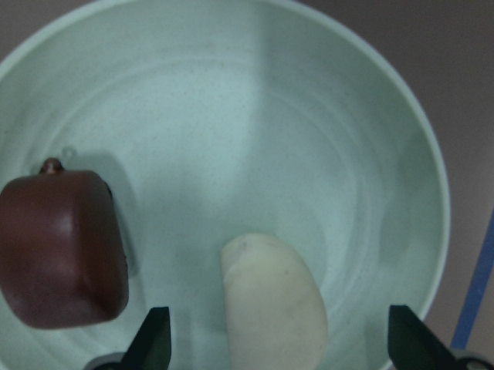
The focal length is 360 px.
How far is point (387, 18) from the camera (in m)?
0.147
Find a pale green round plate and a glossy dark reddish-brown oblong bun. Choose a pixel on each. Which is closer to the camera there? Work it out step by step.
Pale green round plate: at (230, 119), depth ≈ 15.0 cm
Glossy dark reddish-brown oblong bun: at (64, 266), depth ≈ 12.2 cm
Compare the depths: 12.2 < 15.0
Closer to the camera: glossy dark reddish-brown oblong bun
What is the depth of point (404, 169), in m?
0.149
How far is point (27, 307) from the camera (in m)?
0.125
